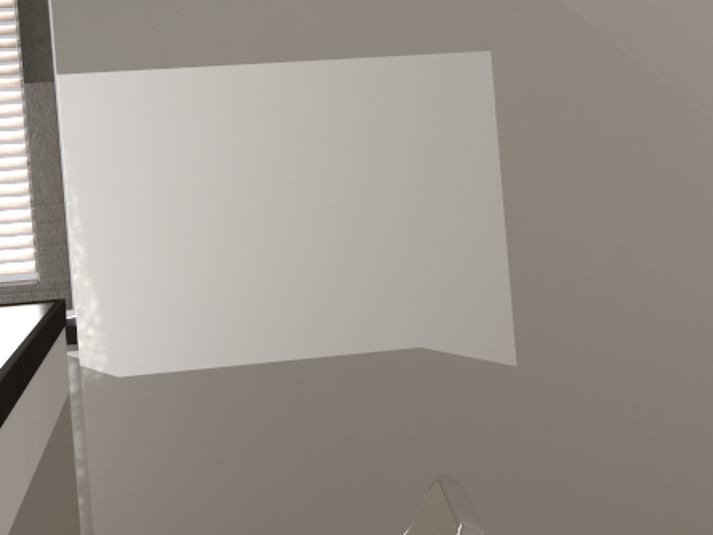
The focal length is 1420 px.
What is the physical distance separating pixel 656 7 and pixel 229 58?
115 cm

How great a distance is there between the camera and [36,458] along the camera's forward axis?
91.5 inches

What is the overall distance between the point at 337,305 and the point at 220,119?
56 centimetres

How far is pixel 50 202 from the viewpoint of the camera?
3865 millimetres

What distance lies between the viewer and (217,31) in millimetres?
3626

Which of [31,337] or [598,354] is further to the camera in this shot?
[598,354]

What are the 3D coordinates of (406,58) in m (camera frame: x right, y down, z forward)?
(0.13, -0.54, 3.69)

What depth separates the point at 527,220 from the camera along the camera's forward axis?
12.3 feet

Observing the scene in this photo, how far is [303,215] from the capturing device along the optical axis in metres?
3.69

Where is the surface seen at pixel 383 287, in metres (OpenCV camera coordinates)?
(0.07, 0.05, 3.73)

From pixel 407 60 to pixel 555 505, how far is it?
49.5 inches

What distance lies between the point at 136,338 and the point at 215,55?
2.42 ft

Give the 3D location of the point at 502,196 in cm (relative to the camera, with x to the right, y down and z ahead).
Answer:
(39, -19, 375)

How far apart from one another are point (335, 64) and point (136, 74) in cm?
49

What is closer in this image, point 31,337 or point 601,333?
point 31,337

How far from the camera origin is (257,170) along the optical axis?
3.66m

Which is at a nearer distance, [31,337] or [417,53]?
[31,337]

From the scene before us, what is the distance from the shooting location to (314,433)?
147 inches

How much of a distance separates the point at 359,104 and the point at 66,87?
2.37ft

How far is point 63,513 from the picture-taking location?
3.12 meters

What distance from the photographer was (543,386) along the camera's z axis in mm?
3801
